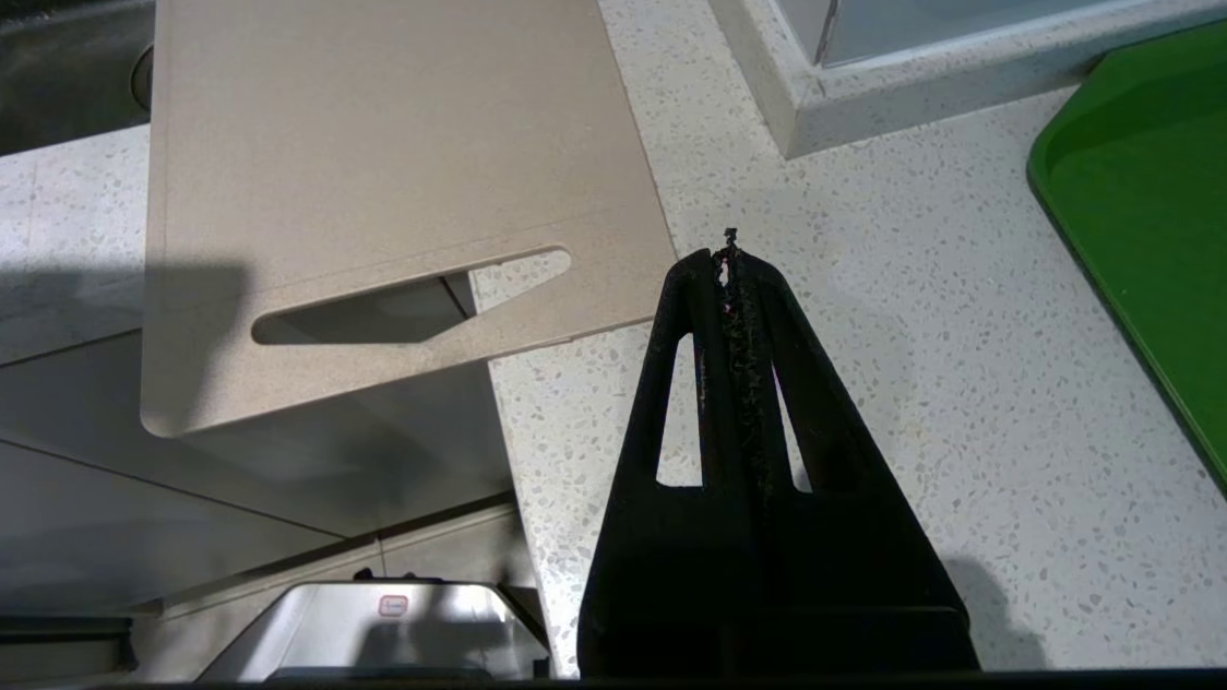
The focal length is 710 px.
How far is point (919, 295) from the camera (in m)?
0.324
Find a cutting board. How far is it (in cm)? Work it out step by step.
Pixel: (390, 121)
Edges: (150, 170), (651, 170)
Apparent size = 651 - 150 = 501 px
Actual size: about 25.1 cm
Depth = focal length * actual size / apparent size = 710 * 25.1 / 501 = 35.6 cm
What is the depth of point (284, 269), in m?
0.328
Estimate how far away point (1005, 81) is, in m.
0.356
